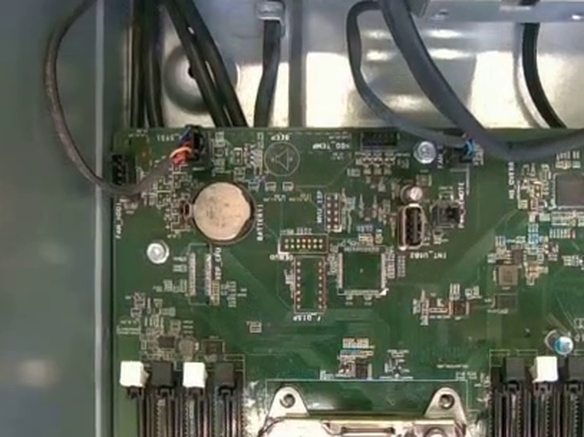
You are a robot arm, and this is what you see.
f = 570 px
[request] Distance of point (402, 148) from the lens, in centimeters? No need to be exact. Don't use digits.
[reply] Twenty centimetres.
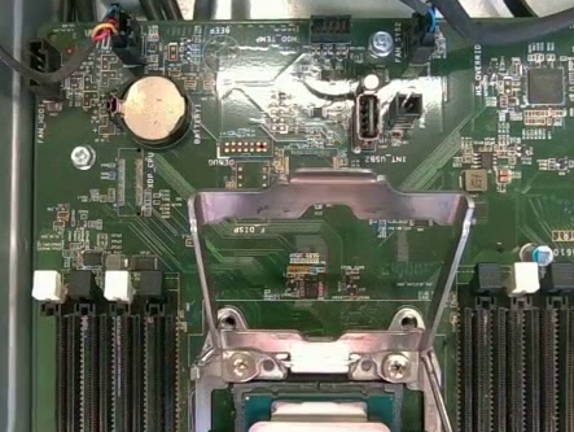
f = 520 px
[request] Distance of point (252, 166) from the lens, in centimeters? No need to be exact. Don't use digits.
[reply] Sixteen centimetres.
